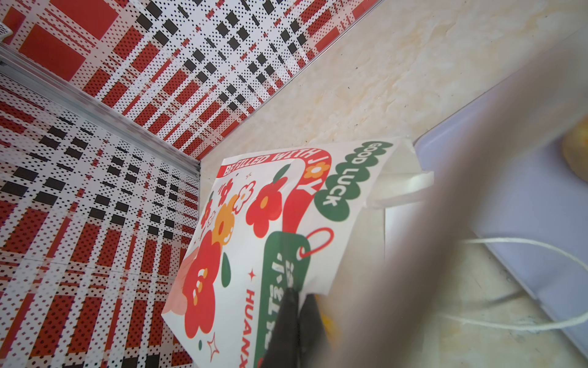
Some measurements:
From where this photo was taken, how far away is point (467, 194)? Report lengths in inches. It's about 8.9 in away.
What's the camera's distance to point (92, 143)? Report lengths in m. Roughly 0.452 m from the viewpoint.
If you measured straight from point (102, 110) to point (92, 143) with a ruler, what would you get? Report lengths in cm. About 8.1 cm apart.
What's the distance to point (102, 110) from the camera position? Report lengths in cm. About 47.8 cm from the camera.
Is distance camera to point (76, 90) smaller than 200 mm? nope
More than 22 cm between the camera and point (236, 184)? nope
